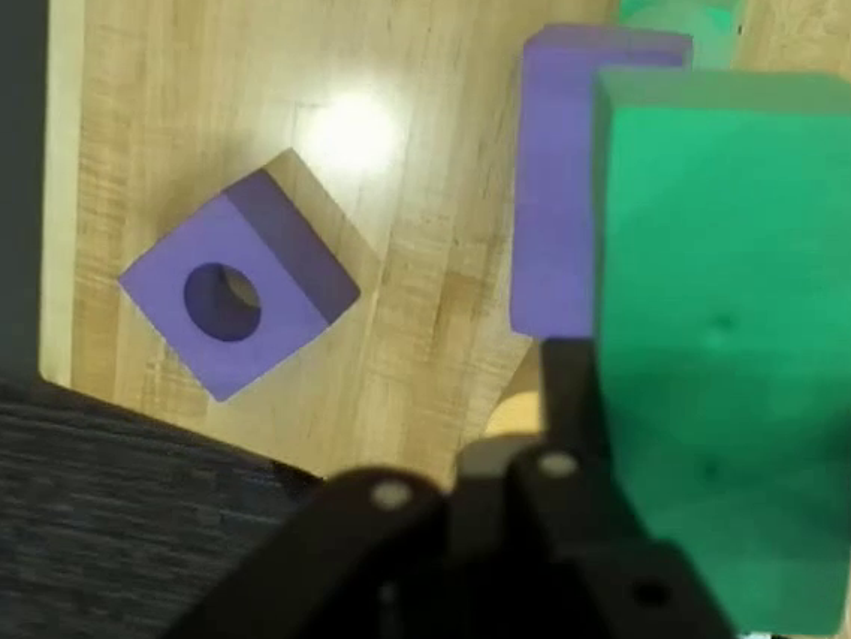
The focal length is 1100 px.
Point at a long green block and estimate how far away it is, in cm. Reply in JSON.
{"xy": [676, 0], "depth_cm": 38.1}
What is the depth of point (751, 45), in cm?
42.4
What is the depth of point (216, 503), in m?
1.91
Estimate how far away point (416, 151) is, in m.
0.48
